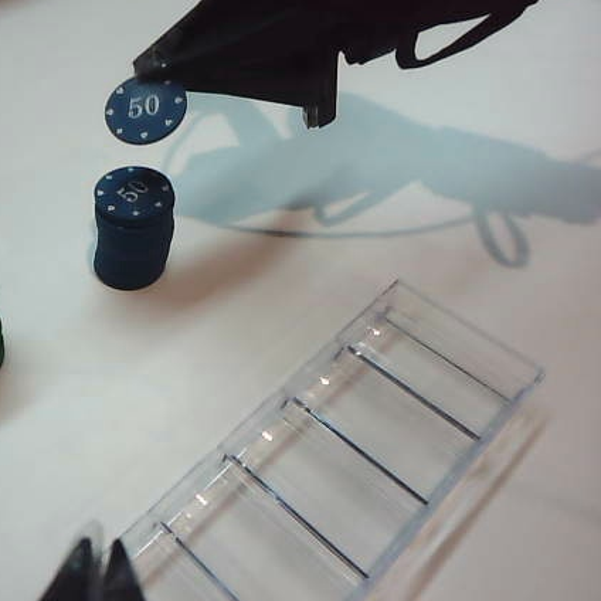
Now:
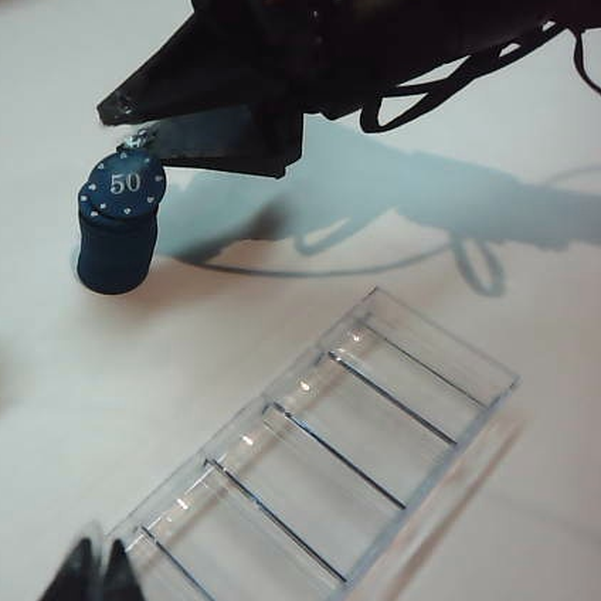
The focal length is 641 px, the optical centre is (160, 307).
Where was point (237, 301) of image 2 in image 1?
[255, 295]
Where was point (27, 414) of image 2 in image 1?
[46, 411]
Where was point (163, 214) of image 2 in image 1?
[182, 205]
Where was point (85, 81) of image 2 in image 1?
[100, 76]
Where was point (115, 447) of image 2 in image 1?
[134, 443]
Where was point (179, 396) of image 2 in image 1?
[197, 391]
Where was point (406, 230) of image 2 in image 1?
[426, 221]
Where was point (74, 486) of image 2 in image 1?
[93, 483]
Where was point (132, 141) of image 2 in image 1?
moved
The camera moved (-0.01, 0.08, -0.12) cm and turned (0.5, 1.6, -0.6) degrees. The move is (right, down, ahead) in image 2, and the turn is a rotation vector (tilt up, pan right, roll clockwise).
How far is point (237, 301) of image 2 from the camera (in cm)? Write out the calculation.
Same point in image 1: (255, 295)
Lens distortion: small
With the camera's turn undone = (255, 295) rotated by (-0.5, -1.6, 0.6) degrees = (237, 302)
Shift in y = 302 − 301 = 1 px, too small to triangulate
Estimated depth ≈ 33.6 cm
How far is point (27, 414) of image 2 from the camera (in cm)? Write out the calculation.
Same point in image 1: (46, 411)
Lens distortion: small
With the camera's turn undone = (46, 411) rotated by (-0.5, -1.6, 0.6) degrees = (26, 416)
Shift in y = 416 − 414 = 2 px, too small to triangulate
Estimated depth ≈ 28.8 cm
